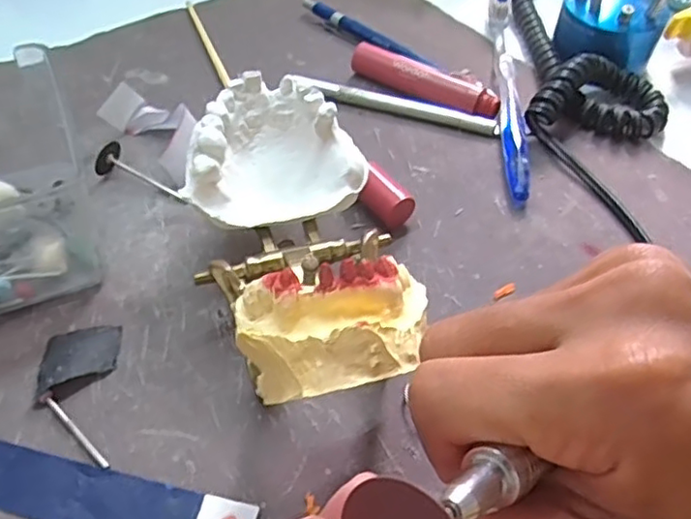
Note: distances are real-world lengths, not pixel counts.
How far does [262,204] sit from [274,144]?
32mm

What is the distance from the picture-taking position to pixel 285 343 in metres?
0.17

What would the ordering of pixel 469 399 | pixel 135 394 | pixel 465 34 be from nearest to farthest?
pixel 469 399 < pixel 135 394 < pixel 465 34

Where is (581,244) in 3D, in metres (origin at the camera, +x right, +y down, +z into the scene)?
(0.108, -0.007, 0.291)

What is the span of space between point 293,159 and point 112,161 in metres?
0.10

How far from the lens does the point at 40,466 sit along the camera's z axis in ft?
0.71

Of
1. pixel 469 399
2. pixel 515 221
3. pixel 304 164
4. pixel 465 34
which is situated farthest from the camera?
pixel 465 34

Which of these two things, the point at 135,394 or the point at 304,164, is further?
the point at 304,164

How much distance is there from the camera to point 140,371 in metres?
0.24

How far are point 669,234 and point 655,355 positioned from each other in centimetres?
20.3

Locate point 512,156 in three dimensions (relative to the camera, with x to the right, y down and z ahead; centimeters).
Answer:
(8.3, -5.1, 31.5)

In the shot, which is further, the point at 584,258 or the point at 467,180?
the point at 467,180

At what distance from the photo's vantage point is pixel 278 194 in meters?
0.26

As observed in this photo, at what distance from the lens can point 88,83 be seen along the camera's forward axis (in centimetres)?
35.6

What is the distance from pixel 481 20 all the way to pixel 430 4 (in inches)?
1.53

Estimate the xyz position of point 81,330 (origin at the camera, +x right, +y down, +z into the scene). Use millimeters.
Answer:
(-104, 28, 252)

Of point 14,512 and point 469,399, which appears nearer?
point 469,399

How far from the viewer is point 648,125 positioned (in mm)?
337

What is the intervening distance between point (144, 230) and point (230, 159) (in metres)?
0.06

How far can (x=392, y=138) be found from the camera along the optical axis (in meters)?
0.34

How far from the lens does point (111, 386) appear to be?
238 mm

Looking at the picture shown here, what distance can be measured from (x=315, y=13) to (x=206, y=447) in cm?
28.5

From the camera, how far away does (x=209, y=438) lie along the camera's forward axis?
22.6cm
